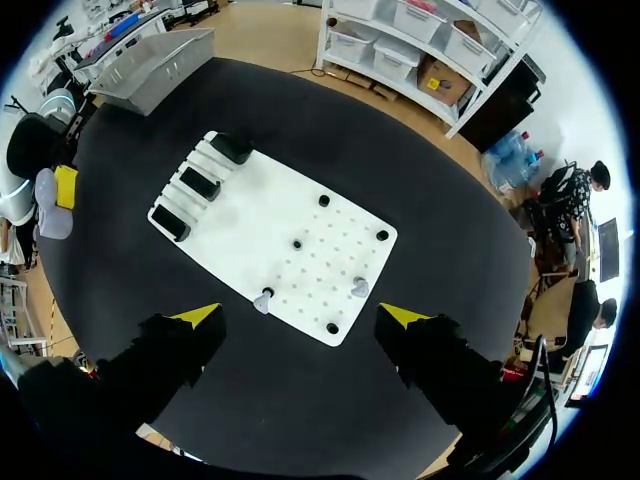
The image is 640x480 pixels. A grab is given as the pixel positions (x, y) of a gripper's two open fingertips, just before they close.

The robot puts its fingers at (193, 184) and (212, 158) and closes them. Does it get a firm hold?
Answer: No

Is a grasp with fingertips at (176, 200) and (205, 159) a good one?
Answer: Yes

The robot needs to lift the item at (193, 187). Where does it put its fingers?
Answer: [[195, 202], [215, 174]]

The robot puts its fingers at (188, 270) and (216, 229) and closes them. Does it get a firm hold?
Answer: No

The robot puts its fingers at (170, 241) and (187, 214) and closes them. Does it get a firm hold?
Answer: Yes

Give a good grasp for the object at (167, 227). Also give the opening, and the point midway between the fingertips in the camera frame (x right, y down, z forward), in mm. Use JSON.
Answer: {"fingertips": [[167, 240], [185, 211]], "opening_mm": 43, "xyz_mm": [-161, -10, 225]}

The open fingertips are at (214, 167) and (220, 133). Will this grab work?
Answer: Yes

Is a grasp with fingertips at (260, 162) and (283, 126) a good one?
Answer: No

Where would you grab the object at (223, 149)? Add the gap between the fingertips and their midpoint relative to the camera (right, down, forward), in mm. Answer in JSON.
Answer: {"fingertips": [[221, 166], [246, 140]], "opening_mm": 48, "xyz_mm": [-94, -103, 246]}

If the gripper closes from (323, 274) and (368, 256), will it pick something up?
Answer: No

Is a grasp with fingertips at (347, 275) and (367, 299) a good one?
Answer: Yes

